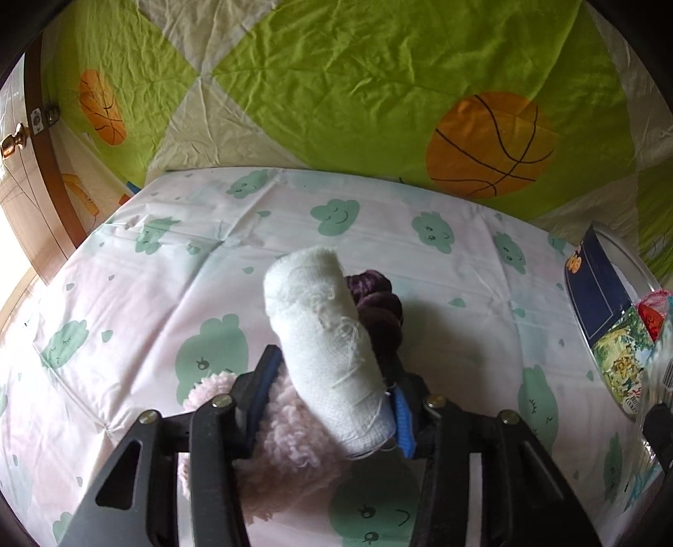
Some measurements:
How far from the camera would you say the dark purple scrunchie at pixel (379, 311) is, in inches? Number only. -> 4.9
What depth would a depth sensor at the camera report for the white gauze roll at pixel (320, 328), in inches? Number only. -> 3.4
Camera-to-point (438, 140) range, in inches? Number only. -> 8.3
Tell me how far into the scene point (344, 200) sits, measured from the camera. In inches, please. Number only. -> 10.2
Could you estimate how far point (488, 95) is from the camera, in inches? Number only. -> 6.0
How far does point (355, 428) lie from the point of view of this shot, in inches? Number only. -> 3.0
